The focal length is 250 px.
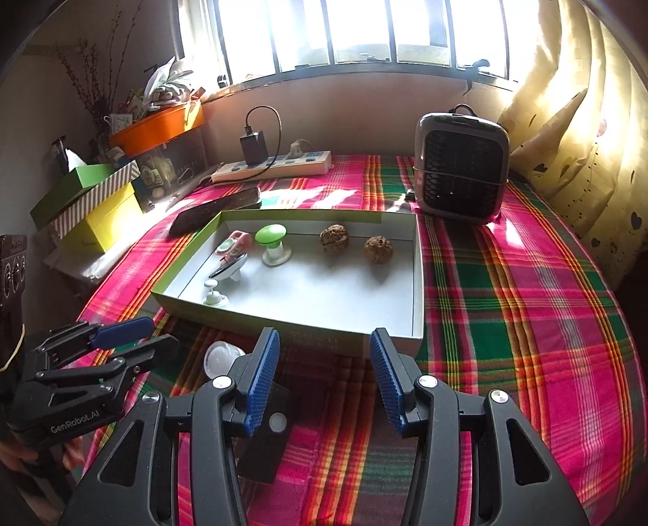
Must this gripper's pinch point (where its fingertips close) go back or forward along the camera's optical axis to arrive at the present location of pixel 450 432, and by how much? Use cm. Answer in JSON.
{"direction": "back", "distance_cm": 7.7}

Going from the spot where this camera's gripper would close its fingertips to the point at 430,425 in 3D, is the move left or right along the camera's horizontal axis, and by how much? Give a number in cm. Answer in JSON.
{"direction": "right", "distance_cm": 3.0}

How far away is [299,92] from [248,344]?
0.560 metres

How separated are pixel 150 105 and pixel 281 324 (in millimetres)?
585

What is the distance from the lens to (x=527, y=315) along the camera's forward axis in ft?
0.554

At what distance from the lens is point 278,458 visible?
11.7 cm

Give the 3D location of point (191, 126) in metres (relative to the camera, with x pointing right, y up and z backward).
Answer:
(-0.330, 0.365, -0.489)

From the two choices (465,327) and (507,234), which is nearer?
(465,327)

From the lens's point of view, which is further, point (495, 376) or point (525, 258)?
point (525, 258)

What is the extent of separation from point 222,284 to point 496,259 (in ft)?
0.977

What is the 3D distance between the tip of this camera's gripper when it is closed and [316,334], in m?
0.033

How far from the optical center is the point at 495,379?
0.139 m

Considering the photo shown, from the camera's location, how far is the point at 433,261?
0.237 m

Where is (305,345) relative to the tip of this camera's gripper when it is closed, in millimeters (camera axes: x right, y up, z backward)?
(-14, -18, -49)

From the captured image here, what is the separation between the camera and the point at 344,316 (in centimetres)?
20.3

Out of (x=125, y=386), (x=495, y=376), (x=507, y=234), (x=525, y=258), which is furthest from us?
(x=507, y=234)

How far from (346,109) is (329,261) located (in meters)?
0.433

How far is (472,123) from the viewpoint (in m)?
0.200

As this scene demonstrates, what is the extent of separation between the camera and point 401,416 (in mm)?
66

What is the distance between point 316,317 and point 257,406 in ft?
0.429

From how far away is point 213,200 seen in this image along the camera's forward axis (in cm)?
40.0

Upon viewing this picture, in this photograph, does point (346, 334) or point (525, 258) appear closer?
point (346, 334)

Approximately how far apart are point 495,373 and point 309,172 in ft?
1.391

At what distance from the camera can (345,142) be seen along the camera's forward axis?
1.761 ft

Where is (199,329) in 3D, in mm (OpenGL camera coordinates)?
(-115, -54, -209)

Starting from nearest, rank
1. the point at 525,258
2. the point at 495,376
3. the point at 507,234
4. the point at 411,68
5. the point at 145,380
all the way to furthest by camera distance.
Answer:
the point at 495,376 → the point at 145,380 → the point at 525,258 → the point at 507,234 → the point at 411,68

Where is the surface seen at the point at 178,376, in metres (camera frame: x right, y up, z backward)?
(-0.123, -0.090, -0.174)
